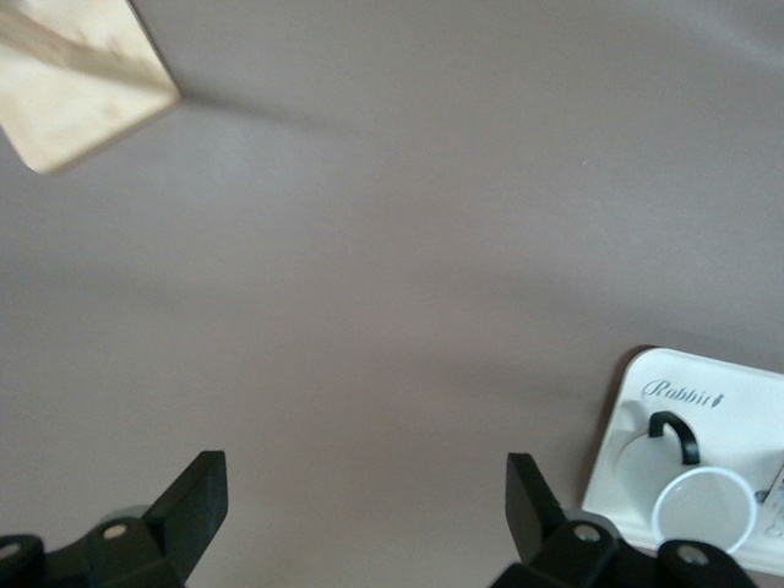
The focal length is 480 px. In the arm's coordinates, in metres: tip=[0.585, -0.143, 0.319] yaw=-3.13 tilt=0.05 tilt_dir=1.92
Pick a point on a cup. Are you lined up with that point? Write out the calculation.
Cup: at (719, 495)
Going straight down, the gripper lands at: (380, 317)
Error right in the image ≈ 0.323 m
Error up in the image ≈ -0.169 m
Image right, in the arm's axes = (cos(yaw), sin(yaw)) = (cos(-3.13), sin(-3.13)) = (-1.000, -0.012)
Image up, in the arm's axes = (-sin(yaw), cos(yaw)) = (0.012, -1.000)
Move = error right × image right + error up × image up = 0.323 × (-1.000, -0.012) + (-0.169) × (0.012, -1.000) = (-0.325, 0.165) m
New position = tip + move = (0.585, -0.143) + (-0.325, 0.165) = (0.260, 0.022) m
Length of the move = √((-0.325)² + 0.165²) = 0.364 m
Lined up (within 0.02 m)? 0.364 ≥ 0.02, so no
